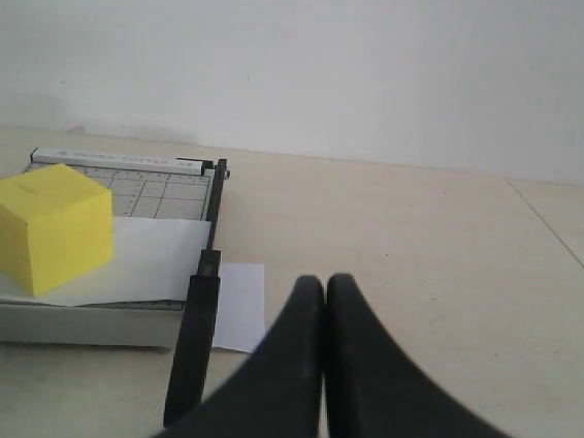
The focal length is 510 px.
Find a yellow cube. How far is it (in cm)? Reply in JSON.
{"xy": [56, 211], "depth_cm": 33.9}
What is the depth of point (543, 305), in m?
0.486
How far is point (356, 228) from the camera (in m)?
0.554
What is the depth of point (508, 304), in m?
0.480
